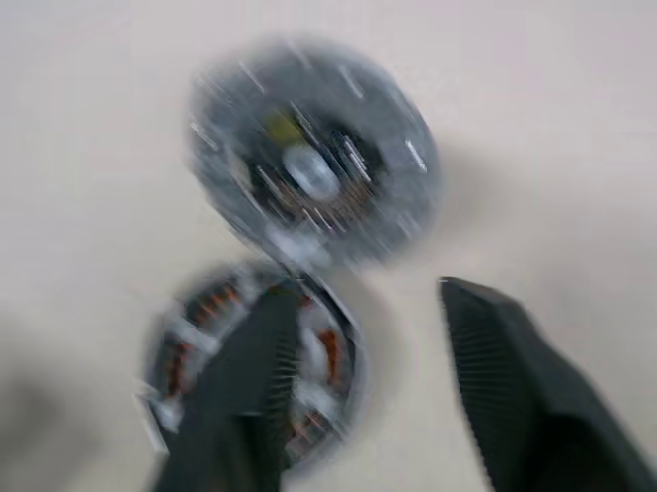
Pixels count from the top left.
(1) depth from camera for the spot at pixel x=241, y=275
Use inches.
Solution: 7.4 inches
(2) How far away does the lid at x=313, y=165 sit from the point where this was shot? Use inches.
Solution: 6.2 inches
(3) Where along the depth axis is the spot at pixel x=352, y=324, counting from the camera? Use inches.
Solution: 6.8 inches
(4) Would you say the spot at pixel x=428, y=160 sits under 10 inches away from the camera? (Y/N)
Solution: Y
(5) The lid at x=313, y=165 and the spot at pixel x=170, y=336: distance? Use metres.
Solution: 0.101 metres
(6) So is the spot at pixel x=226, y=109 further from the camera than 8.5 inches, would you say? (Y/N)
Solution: N
